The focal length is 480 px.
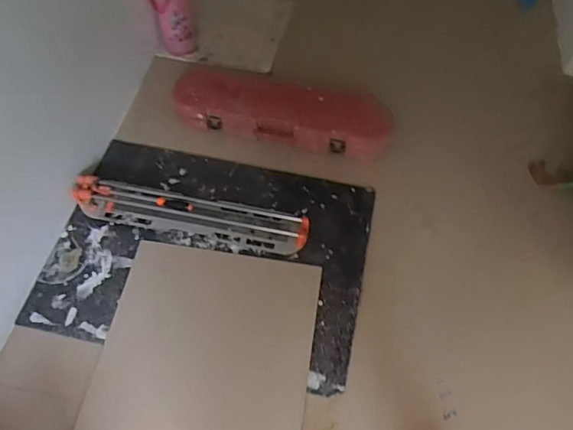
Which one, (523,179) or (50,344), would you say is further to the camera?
(523,179)

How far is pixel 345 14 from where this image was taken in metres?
2.091

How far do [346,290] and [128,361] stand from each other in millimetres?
667

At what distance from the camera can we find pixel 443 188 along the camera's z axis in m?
1.718

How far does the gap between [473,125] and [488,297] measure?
635 mm

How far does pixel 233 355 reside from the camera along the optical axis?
1.358 meters

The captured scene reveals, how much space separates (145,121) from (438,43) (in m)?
1.206

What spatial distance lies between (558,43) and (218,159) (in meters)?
1.505

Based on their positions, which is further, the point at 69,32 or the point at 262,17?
the point at 262,17

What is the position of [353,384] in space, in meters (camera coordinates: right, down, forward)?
(0.189, 0.475, 1.355)

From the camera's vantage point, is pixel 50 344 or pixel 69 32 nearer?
pixel 50 344

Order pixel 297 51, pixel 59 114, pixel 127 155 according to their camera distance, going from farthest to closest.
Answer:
pixel 297 51 > pixel 127 155 > pixel 59 114

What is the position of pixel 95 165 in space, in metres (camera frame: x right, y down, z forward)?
(-0.667, -0.172, 1.689)

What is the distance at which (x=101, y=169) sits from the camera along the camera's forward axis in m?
1.700

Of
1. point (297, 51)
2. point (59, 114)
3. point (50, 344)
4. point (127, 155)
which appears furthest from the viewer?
point (297, 51)

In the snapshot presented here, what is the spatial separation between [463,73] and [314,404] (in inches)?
53.70

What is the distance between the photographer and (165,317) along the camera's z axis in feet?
4.603

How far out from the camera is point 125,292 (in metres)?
1.457

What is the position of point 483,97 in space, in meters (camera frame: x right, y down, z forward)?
(0.760, -0.452, 1.863)

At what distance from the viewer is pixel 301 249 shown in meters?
1.558

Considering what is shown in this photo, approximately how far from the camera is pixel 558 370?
1475mm

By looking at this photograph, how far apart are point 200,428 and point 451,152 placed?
123.9 centimetres

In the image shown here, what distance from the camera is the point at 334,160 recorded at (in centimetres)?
169.8
